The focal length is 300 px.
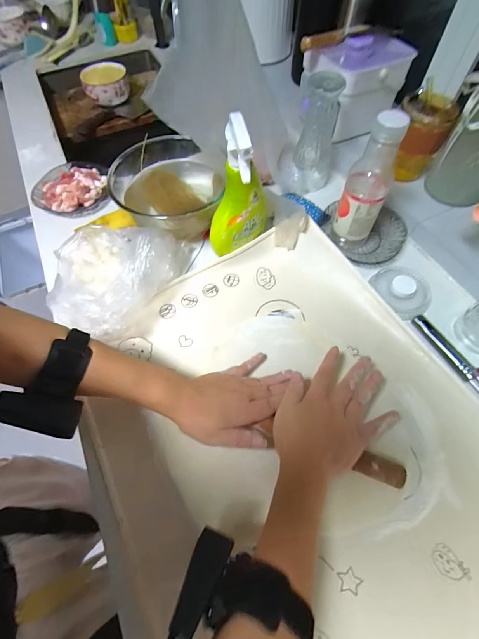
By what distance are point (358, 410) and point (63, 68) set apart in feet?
3.98

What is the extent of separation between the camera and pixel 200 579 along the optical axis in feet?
0.80

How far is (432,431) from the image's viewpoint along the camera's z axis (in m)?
0.38

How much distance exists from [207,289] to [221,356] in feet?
0.40

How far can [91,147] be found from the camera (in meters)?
0.83

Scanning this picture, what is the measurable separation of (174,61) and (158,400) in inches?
15.89

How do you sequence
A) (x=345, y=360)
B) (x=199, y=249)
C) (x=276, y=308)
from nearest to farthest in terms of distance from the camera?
(x=345, y=360)
(x=276, y=308)
(x=199, y=249)

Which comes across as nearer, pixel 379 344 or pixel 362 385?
pixel 362 385

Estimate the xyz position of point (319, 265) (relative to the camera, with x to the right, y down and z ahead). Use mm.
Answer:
(131, -88, 494)

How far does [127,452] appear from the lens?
1.262 ft

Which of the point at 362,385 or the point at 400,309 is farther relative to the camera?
the point at 400,309

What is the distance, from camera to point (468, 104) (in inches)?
16.89

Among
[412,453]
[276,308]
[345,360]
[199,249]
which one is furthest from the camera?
[199,249]

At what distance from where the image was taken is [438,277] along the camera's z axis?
0.50 m

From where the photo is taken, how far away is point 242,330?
44.9cm

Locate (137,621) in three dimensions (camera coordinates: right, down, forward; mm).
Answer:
(-104, 307, 307)

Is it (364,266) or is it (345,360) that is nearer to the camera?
(345,360)

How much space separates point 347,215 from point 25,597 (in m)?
0.60

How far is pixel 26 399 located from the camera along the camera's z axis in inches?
10.82

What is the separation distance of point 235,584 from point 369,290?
40.0 centimetres

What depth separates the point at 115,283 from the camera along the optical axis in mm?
413

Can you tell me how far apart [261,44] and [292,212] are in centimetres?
69.7

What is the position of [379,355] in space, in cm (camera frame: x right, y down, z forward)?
(19.8, 5.1, 42.8)
